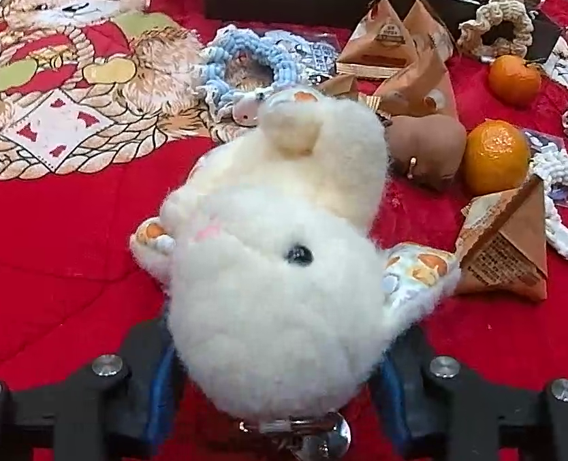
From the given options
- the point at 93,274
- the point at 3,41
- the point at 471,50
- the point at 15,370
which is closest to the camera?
the point at 15,370

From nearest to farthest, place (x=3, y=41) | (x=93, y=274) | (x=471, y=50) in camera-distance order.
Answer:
(x=93, y=274) → (x=3, y=41) → (x=471, y=50)

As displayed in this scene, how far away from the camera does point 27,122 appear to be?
0.179 metres

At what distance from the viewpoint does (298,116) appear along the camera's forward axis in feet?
0.362

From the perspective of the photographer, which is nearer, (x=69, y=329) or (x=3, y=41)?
(x=69, y=329)

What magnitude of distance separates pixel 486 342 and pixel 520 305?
27 mm

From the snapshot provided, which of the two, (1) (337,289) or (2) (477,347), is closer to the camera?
(1) (337,289)

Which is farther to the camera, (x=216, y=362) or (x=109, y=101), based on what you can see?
(x=109, y=101)

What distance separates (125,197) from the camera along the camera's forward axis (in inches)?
6.44

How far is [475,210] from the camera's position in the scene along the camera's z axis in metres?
0.161

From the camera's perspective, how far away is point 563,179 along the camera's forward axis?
0.642 ft

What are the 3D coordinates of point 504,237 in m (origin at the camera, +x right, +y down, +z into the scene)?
(0.081, 0.005, 0.139)

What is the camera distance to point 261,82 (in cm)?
22.2

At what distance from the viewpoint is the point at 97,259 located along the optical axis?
0.145 m

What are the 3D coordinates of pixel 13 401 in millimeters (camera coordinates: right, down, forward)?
(-57, 39, 71)

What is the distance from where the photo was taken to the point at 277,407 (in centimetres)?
8.0

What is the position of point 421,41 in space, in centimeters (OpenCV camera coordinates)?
(9.2, -12.2, 24.5)

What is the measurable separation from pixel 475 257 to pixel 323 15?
0.212m

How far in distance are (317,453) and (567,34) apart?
51.7 cm

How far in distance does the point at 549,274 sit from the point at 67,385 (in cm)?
19.1

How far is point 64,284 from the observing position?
136 mm

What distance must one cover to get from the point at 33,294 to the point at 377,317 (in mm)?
119

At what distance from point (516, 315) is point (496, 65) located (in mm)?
188
